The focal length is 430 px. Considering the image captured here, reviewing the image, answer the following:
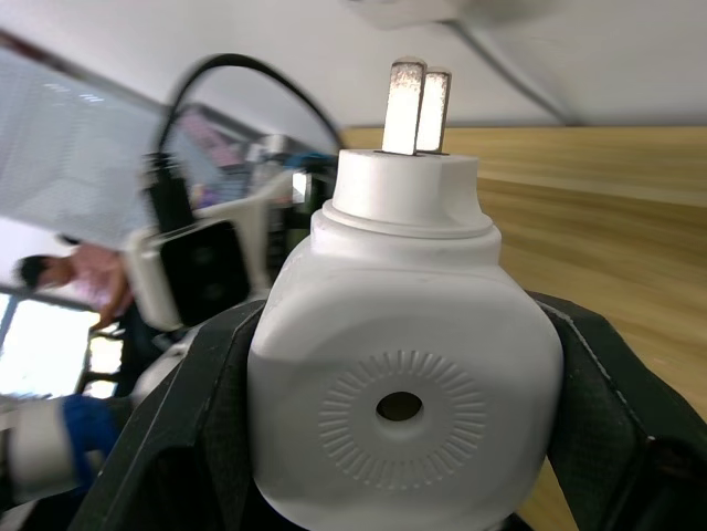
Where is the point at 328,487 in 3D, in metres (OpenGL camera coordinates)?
(-0.005, -0.040, -0.079)

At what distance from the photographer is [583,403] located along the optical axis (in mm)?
68

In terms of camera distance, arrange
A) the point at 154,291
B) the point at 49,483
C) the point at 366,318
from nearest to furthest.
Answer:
the point at 366,318
the point at 154,291
the point at 49,483

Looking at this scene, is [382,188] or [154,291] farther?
[154,291]

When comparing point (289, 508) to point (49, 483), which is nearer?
point (289, 508)

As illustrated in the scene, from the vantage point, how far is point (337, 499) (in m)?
0.080

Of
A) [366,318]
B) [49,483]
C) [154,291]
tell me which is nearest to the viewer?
[366,318]

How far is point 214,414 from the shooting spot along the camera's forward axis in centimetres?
6.2

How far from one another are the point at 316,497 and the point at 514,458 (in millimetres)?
37

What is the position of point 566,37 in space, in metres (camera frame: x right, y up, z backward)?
(0.133, 0.145, -0.266)

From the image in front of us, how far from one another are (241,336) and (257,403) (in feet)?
0.039

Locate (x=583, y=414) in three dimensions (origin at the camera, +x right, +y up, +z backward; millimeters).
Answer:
(36, -23, -68)

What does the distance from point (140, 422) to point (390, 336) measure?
0.128 ft

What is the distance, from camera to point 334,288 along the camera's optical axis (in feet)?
0.228

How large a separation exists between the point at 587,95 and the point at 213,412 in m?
0.361

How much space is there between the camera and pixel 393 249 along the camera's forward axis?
0.234 ft

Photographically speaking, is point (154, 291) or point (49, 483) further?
point (49, 483)

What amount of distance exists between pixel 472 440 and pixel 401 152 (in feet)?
0.173

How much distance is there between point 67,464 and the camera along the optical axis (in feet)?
0.959

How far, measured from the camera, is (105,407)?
319 mm

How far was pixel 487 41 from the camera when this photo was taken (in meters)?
0.300

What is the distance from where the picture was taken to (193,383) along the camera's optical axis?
0.214ft
